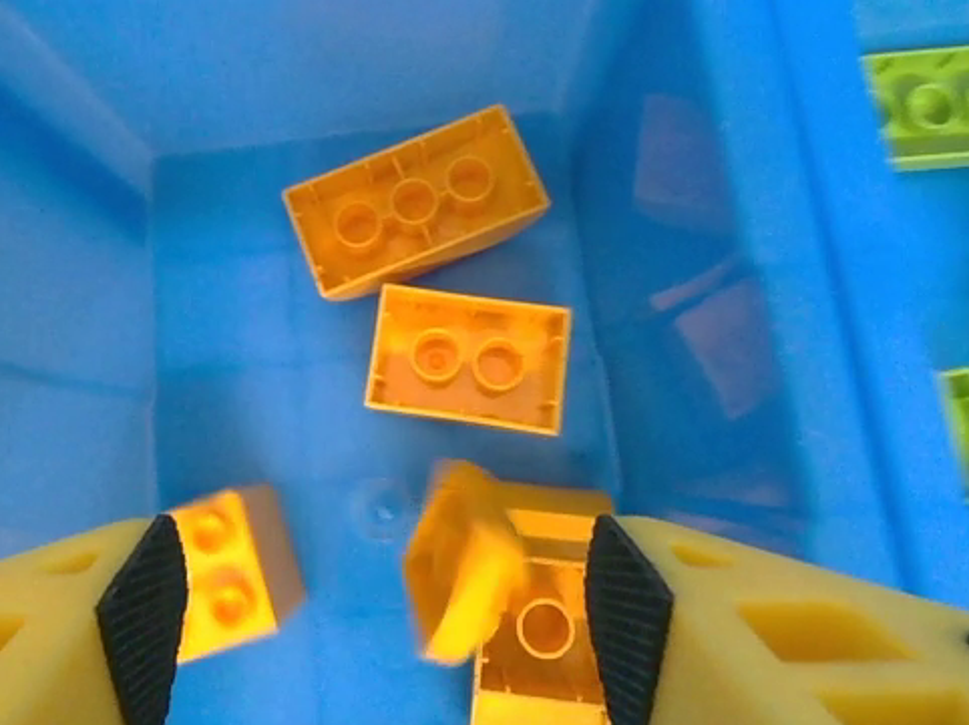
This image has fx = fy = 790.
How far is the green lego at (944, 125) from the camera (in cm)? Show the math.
Real size ≈ 3.3 cm
Edge pixels: (937, 48), (948, 168)
Size in the image = √((948 - 937)² + (168 - 48)²) = 121 px
Distance from the camera = focal length × real size / size in the image = 790 × 3.3 / 121 = 21.5 cm
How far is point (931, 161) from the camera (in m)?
0.21
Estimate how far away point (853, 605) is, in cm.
6.8
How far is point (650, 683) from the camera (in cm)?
7.5
